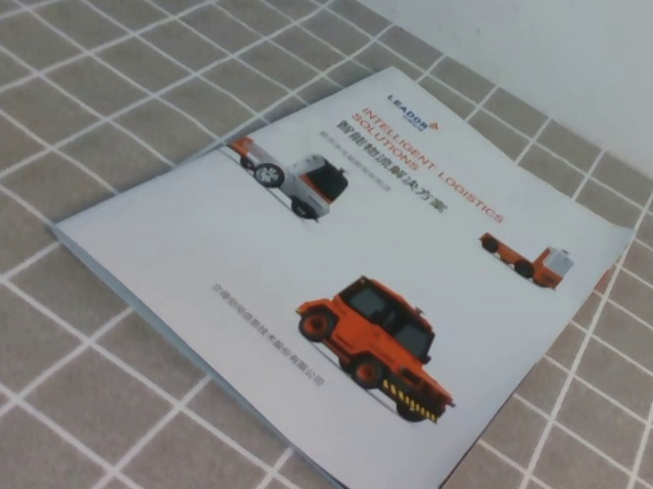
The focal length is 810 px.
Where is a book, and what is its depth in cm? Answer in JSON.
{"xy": [362, 268], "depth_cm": 43.0}
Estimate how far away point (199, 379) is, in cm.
35.0
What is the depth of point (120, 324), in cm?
35.4
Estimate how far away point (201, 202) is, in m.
0.414
